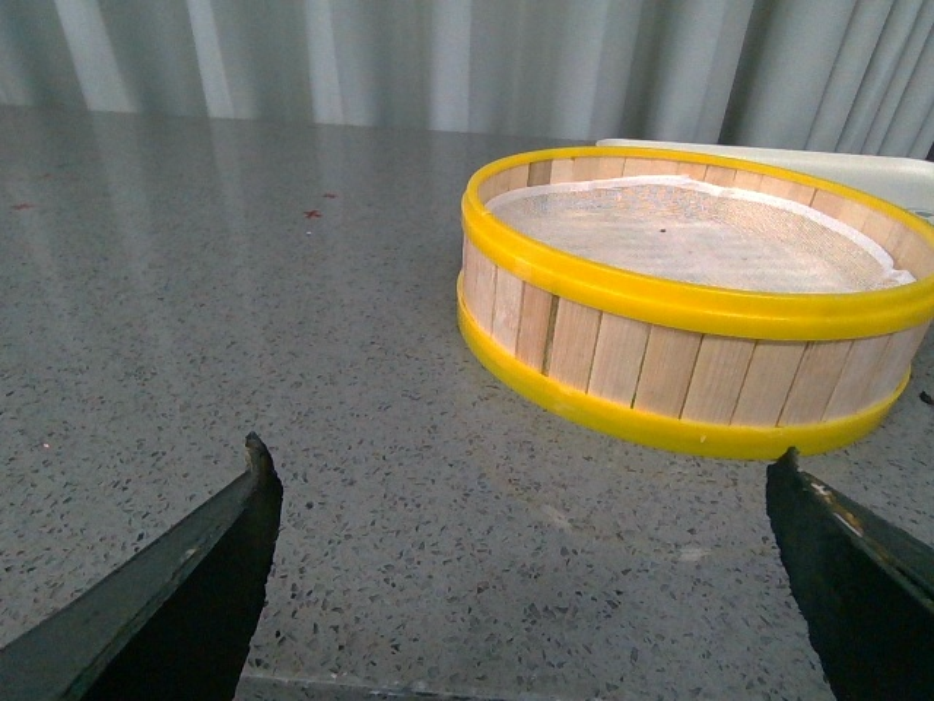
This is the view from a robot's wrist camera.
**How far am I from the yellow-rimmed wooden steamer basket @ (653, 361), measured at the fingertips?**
4.9 in

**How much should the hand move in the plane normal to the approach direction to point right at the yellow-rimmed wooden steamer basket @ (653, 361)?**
right by 2.3 in, then down by 1.4 in

